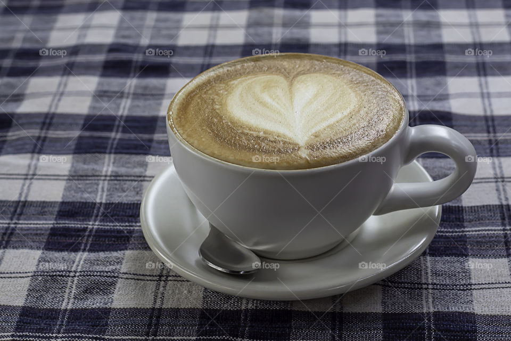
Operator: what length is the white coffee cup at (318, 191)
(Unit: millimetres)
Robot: 138 millimeters
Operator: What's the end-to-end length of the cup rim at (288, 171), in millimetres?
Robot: 107 millimeters
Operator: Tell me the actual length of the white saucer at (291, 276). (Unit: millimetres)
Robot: 132 millimeters
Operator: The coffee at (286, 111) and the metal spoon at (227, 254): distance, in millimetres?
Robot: 74 millimeters
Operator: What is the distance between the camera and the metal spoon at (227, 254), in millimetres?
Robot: 375 millimeters
